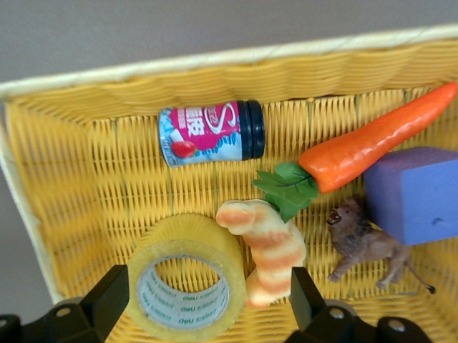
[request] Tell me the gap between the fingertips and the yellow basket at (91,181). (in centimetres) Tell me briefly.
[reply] 16.7 cm, roughly.
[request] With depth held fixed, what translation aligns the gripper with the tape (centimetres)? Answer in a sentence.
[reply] The offset is 4.7 cm to the left and 9.0 cm down.
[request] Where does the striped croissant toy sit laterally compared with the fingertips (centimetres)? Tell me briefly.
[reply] For the striped croissant toy: 5.1 cm to the right.
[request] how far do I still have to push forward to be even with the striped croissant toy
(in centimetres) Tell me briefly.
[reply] Approx. 8.0 cm.
